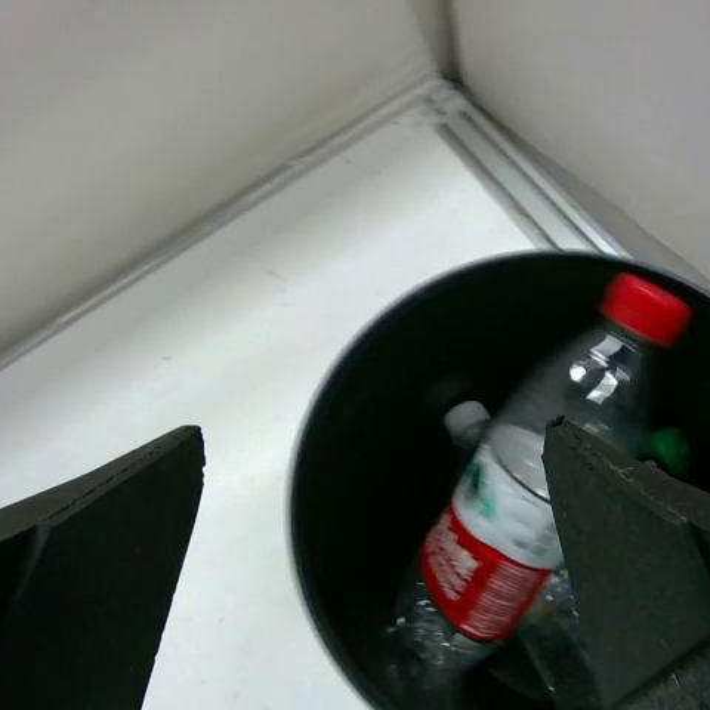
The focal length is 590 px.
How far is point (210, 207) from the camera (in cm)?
79.8
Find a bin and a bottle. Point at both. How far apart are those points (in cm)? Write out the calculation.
Bin: pixel (376, 457), depth ≈ 34.4 cm
Bottle: pixel (490, 550), depth ≈ 27.8 cm
Difference across the image ≈ 6.5 cm
Depth difference = 34.4 − 27.8 = 6.6 cm
Total distance = √(difference across the image² + depth difference²) = √(6.5² + 6.6²) = 9.3 cm
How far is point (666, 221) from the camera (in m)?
0.53
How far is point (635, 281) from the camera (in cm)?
26.4
